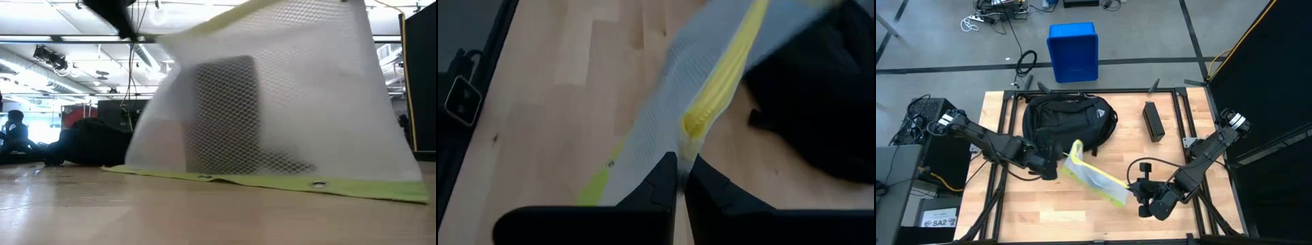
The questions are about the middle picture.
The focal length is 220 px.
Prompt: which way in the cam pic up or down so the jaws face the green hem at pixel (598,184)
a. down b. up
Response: a. down

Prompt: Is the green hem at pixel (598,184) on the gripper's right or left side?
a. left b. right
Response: a. left

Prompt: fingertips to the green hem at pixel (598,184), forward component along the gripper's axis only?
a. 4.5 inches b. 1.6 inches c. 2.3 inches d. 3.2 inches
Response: a. 4.5 inches

